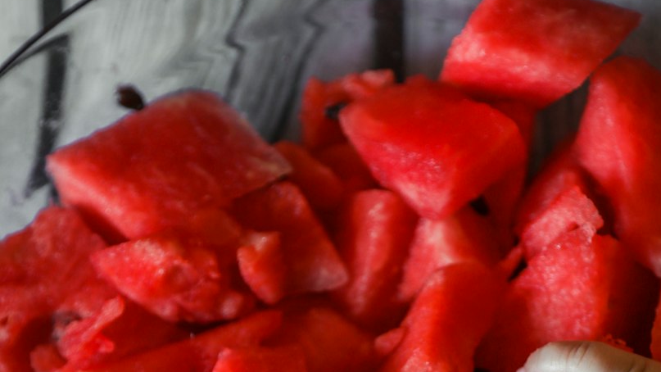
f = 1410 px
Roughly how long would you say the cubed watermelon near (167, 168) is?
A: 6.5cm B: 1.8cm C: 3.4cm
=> A
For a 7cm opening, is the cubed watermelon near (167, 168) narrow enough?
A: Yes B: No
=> A
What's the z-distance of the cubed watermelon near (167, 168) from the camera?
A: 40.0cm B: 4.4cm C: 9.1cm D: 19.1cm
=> A
